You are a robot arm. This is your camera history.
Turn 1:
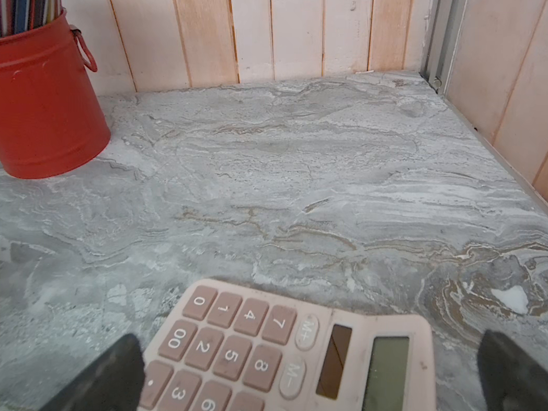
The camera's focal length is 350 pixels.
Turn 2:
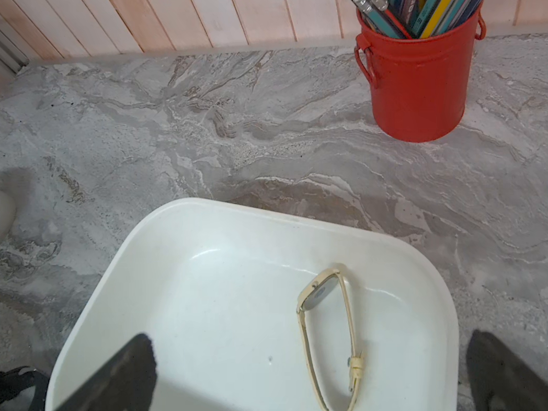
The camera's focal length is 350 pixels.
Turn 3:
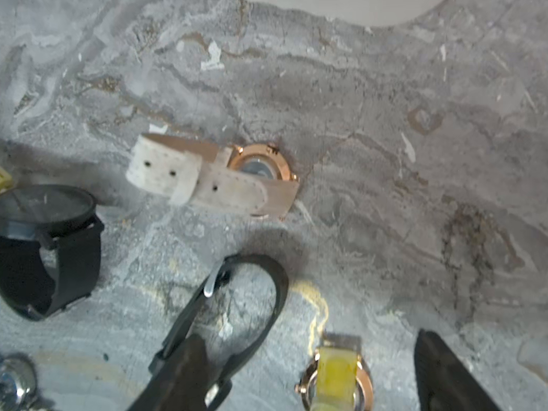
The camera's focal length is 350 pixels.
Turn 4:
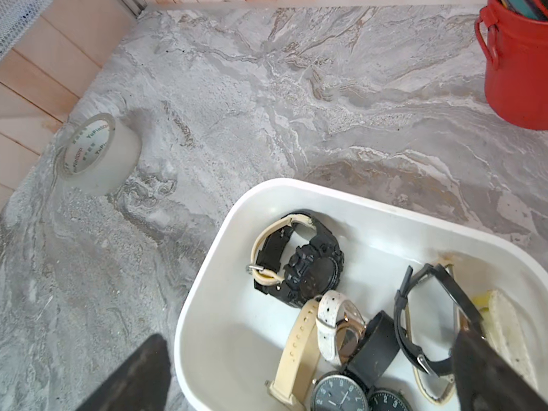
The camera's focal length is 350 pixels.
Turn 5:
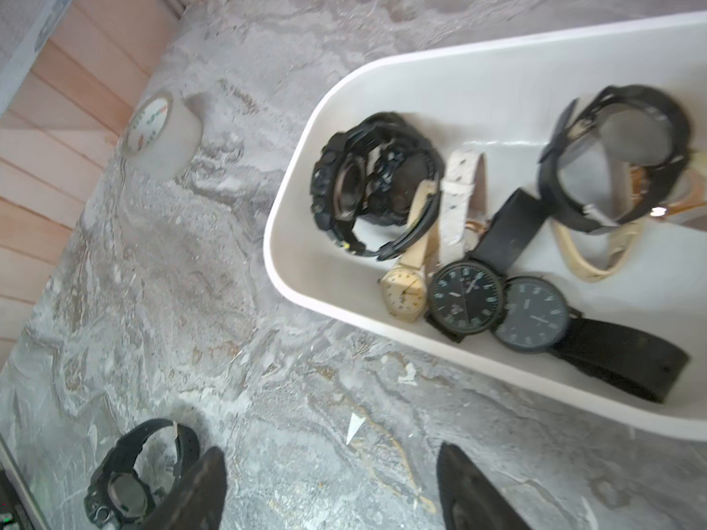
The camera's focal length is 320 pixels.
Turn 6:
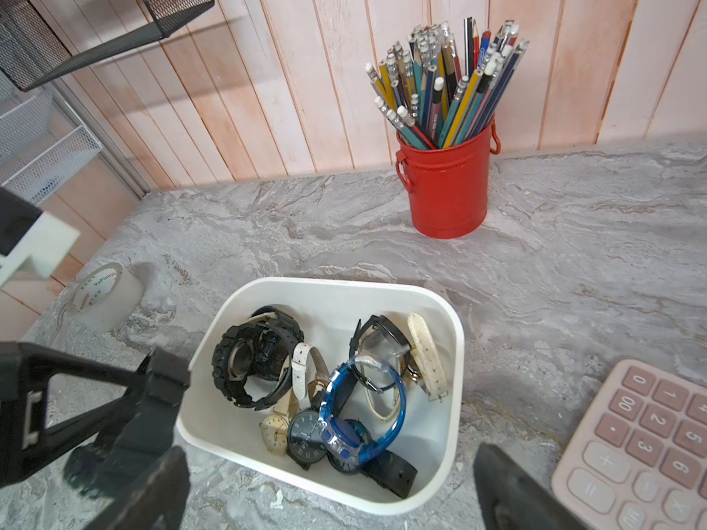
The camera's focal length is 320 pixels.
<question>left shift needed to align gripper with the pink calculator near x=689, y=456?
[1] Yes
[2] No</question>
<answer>[2] No</answer>
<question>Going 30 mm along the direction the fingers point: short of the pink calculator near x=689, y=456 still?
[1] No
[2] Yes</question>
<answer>[2] Yes</answer>
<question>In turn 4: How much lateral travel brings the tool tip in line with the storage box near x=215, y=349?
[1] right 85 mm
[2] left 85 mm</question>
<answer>[2] left 85 mm</answer>
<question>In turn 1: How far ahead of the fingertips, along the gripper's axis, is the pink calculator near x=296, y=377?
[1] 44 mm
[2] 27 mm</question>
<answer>[1] 44 mm</answer>
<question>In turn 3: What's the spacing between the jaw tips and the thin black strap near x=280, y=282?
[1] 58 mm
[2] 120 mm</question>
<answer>[1] 58 mm</answer>
